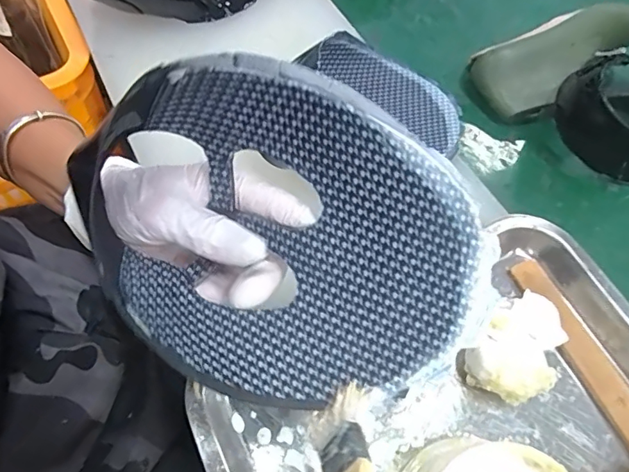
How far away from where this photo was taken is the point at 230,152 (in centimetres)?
23.9

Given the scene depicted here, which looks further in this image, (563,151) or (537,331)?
(563,151)

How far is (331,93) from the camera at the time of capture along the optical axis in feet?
0.68

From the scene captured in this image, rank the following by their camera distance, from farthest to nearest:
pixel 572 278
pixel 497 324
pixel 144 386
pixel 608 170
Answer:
pixel 608 170, pixel 144 386, pixel 572 278, pixel 497 324

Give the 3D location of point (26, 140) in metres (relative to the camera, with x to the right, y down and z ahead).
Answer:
(-0.175, -0.058, 0.288)

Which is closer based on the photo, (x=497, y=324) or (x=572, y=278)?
(x=497, y=324)

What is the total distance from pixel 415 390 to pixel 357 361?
0.11 metres

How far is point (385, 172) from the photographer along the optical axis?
0.703 feet

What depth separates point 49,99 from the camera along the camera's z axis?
321 millimetres

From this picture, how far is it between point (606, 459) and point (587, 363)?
5.7 cm

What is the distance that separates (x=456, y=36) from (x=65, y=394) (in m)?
0.52

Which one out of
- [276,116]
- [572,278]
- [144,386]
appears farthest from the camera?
[144,386]

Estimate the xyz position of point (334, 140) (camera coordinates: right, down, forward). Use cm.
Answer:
(0.8, -4.2, 21.6)

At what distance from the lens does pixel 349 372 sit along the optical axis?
0.23 meters

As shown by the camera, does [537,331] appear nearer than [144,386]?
Yes

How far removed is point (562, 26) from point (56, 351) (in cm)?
53.5

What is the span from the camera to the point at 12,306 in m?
0.35

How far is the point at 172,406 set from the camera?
426 millimetres

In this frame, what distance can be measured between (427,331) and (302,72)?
0.412 ft

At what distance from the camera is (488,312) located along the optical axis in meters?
0.22

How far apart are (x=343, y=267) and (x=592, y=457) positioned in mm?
206

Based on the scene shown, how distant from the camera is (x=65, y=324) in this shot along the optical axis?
1.179ft

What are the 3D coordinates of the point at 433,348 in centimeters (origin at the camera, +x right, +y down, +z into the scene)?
(5.2, 5.0, 22.3)
